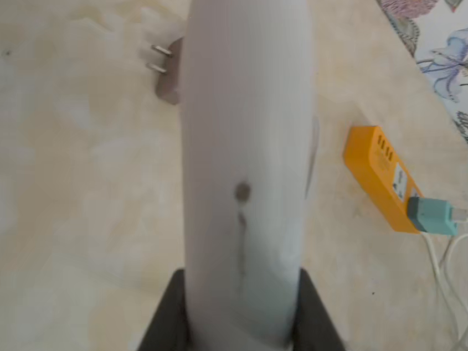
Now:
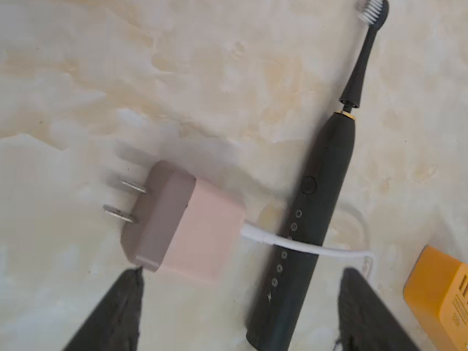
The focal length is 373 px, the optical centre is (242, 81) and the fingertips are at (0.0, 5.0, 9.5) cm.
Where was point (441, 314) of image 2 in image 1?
[370, 161]
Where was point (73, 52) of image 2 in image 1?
out of view
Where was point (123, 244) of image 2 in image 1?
[159, 95]
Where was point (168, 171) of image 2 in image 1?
[182, 38]
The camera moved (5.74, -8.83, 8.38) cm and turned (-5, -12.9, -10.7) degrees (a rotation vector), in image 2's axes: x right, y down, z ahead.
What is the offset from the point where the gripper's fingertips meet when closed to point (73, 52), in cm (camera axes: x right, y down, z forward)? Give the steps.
Match in image 1: out of view, so can't triangulate
Estimated depth ~ 16.2 cm
Right of the camera = (x - centre x) * depth / focal length = (73 - 242) * 16.2 / 373 = -7.3 cm
Down from the camera = (y - centre y) * depth / focal length = (52 - 81) * 16.2 / 373 = -1.3 cm
Offset = (right, down, depth) - fingertips = (-7.3, -1.3, 16.2) - (0.0, 5.0, 9.5) = (-7.3, -6.3, 6.7) cm
Would the fingertips close on that exact spot? no
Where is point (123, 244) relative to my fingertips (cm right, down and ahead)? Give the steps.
Match in image 1: (159, 95)
Lens distortion: small
With the camera's turn undone = (159, 95) rotated by (5, 12.9, 10.7) degrees = (246, 55)
Disparity in y = 55 - 244 = -189 px
Pixels from centre = 55 - 81 = -26 px
Depth = (focal length * move down - pixels from centre * move ahead) / disparity = (373 * (-8.83) - (-26) * 8.38) / (-189) = (-3293.59 - (-217.88)) / (-189) = -3075.71 / (-189) = 16.3 cm
Right of the camera ~ -5.2 cm
Down from the camera ~ 6.7 cm
Offset = (right, down, depth) - fingertips = (-5.2, 6.7, 16.3) - (0.0, 5.0, 9.5) = (-5.2, 1.7, 6.8) cm
Would the fingertips close on that exact spot? no
